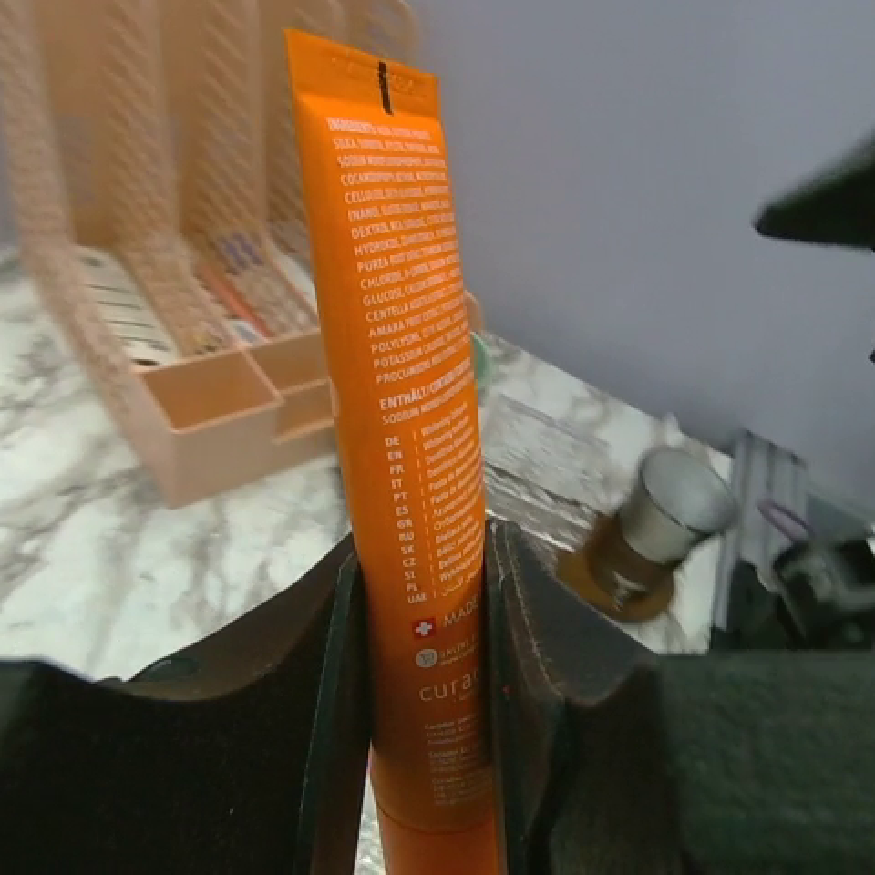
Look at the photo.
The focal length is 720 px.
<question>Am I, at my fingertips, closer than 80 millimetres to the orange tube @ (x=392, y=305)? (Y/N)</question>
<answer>Y</answer>
